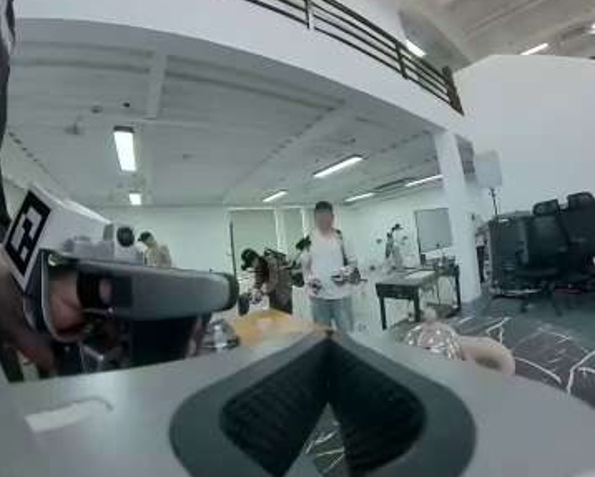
Can you tell how far pixel (253,30) is from the camera?
(a) 2.97 metres (b) 1.46 metres
Answer:
b
Tell me the distance from the viewpoint to pixel (452,50).
(a) 4.06 metres (b) 13.49 metres (c) 7.40 metres
Answer:
a
Which of these two is further from the camera: pixel (431,45), pixel (381,32)?
(a) pixel (381,32) (b) pixel (431,45)
Answer:
b
